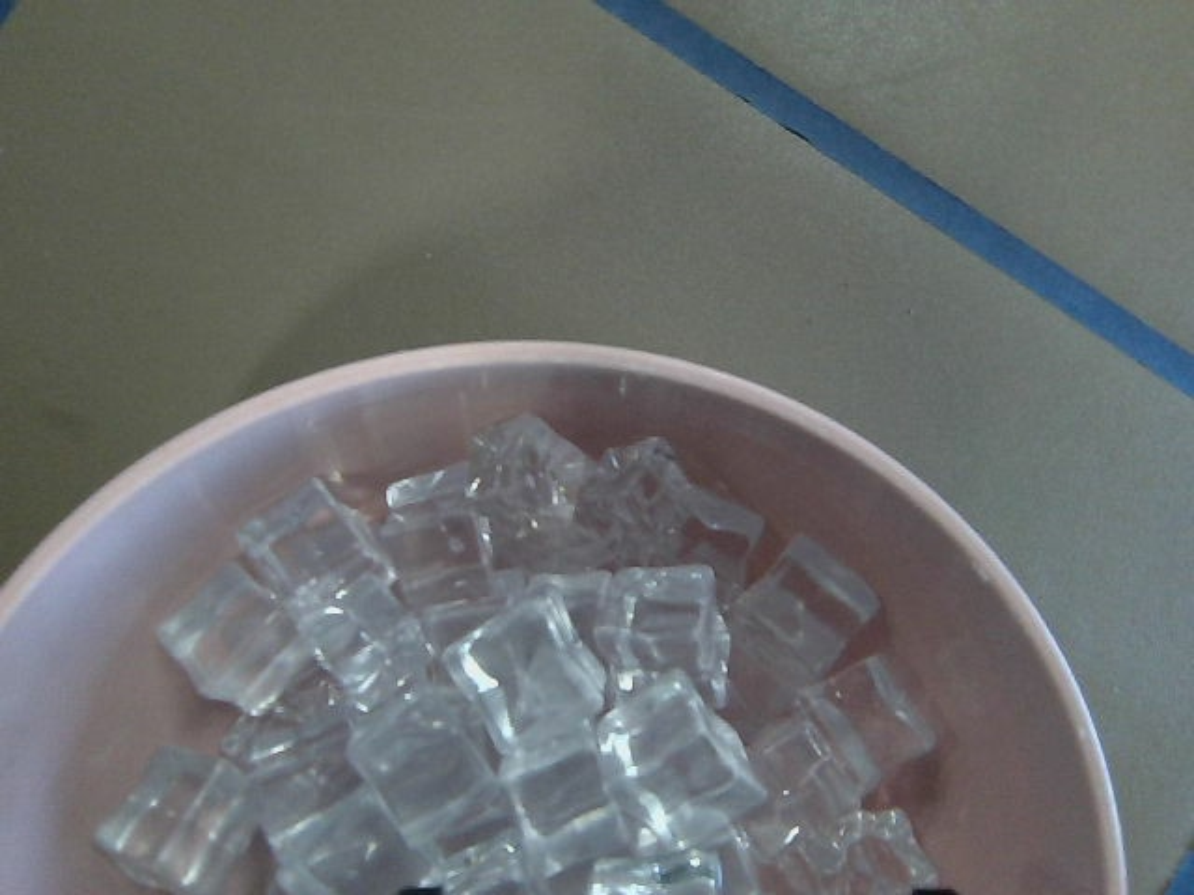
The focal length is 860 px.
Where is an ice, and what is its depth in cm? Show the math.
Position in the image: (180, 830)
Edges: (130, 793), (240, 853)
Size in the image = √((240 − 130)² + (853 − 793)²) = 125 px
Real size ≈ 2.6 cm
Depth = focal length × real size / size in the image = 860 × 2.6 / 125 = 17.9 cm
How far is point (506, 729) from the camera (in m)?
0.17
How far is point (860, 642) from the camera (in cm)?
18.5
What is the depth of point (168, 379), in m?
0.23
